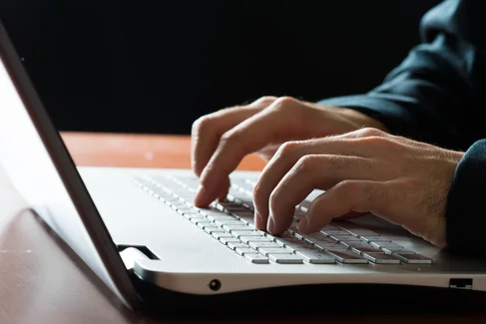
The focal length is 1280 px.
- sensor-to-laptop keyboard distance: 75.6 centimetres
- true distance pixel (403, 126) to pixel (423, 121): 4.2 centimetres
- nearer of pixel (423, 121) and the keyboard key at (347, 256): The keyboard key at (347, 256)
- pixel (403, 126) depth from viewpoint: 112.2 centimetres
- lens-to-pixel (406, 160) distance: 81.4 centimetres
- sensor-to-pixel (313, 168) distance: 78.5 centimetres
